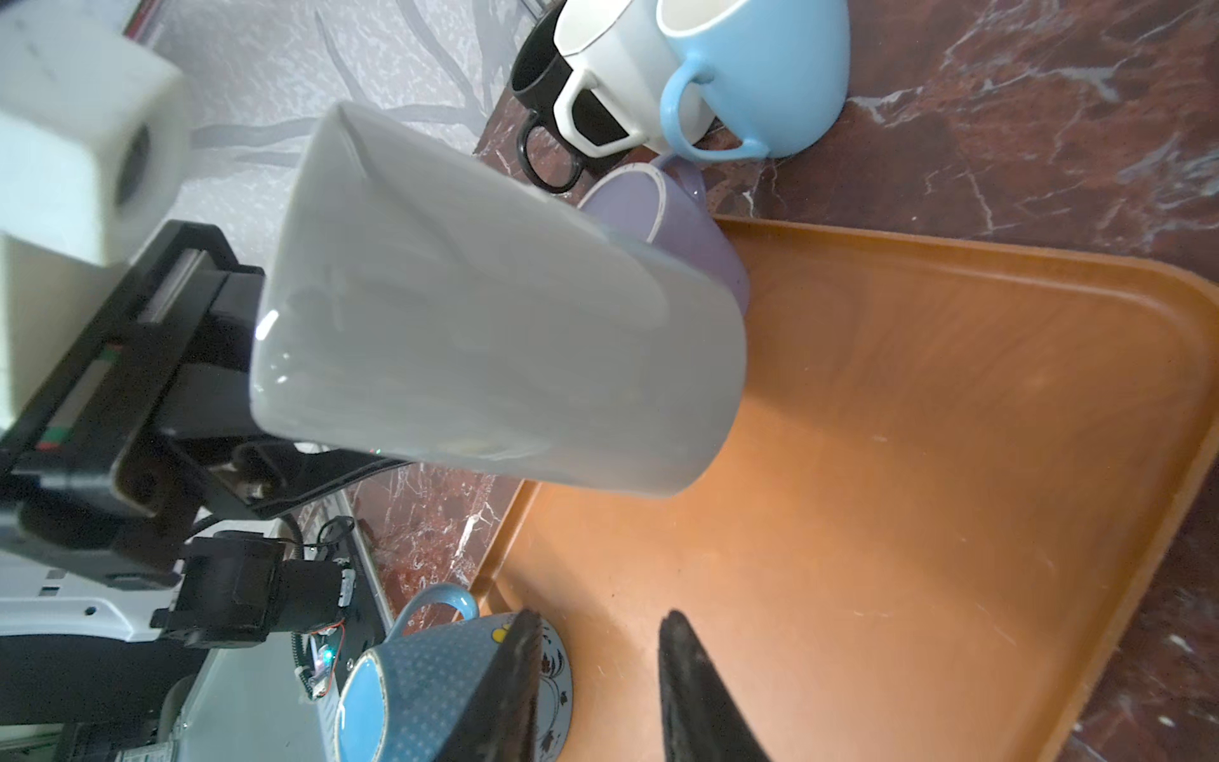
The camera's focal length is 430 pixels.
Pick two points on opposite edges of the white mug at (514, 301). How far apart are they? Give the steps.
Physical span ≈ 7.0 cm
Edge pixels: (462, 467), (547, 196)
Span in pixels = √((547 − 462)² + (467 − 196)²) = 284 px
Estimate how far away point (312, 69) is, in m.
0.558
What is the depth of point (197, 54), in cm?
49.4
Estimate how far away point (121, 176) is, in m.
0.086
